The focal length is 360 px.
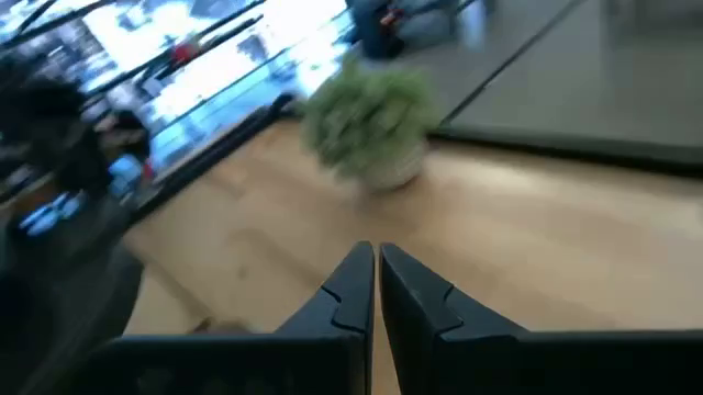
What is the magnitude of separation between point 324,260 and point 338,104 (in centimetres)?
16.1

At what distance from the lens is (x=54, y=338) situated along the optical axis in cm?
14.5

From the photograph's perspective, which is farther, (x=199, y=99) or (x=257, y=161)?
(x=199, y=99)

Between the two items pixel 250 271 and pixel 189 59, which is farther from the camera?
pixel 189 59

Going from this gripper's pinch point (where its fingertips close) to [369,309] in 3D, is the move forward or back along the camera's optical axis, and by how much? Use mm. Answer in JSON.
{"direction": "back", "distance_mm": 43}

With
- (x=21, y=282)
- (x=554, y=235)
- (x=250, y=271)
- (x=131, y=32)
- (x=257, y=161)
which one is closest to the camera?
(x=21, y=282)

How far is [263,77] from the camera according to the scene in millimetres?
4068

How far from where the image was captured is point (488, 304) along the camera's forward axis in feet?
0.867

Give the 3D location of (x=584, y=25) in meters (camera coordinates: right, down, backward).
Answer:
(1.778, -1.274, -2.657)

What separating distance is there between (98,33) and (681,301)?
4.308 metres

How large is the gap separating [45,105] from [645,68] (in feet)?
8.633

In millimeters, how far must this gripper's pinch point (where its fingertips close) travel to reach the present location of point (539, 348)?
74

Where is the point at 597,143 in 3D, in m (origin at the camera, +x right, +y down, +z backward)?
(0.231, -0.048, -0.329)

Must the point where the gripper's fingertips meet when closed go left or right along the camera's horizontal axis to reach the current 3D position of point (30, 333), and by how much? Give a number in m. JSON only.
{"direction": "left", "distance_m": 0.150}

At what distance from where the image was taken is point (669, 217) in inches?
10.19

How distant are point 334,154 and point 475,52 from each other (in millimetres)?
3123

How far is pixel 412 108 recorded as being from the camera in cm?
36.2

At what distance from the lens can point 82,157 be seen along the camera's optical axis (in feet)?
1.407

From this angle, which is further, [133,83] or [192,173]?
[133,83]

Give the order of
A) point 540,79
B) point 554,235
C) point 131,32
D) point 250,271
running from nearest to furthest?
1. point 554,235
2. point 250,271
3. point 540,79
4. point 131,32

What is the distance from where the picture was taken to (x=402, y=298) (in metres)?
0.081

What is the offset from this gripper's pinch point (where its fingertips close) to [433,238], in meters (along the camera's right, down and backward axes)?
(0.069, 0.023, -0.228)

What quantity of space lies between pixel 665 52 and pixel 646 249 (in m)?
2.545

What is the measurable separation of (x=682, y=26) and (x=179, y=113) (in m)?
4.172

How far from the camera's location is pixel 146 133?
498 mm

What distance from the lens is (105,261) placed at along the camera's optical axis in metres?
0.167

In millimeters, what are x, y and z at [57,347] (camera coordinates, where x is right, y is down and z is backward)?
(-113, 59, -137)
